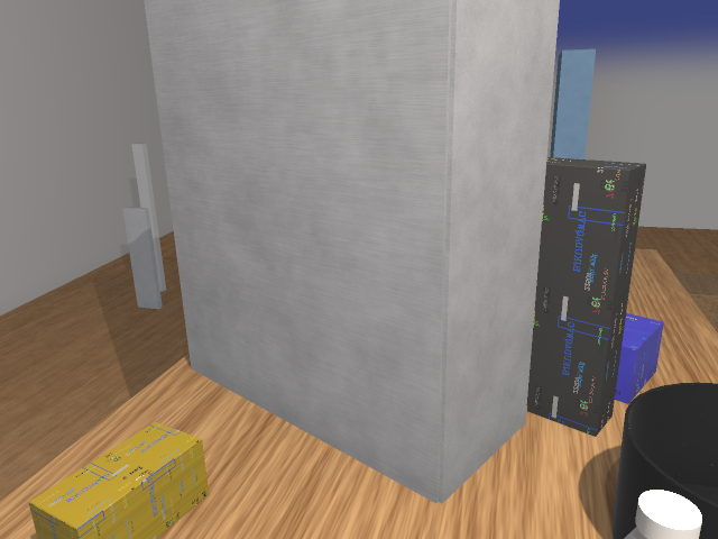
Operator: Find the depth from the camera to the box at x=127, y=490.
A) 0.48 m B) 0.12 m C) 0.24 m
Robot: A
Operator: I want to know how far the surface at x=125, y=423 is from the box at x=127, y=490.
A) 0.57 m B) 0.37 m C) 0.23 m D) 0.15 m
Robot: C
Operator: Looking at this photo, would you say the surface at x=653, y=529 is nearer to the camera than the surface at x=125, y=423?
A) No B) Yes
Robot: B
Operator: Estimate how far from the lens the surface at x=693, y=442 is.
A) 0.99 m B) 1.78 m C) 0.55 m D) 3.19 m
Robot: C
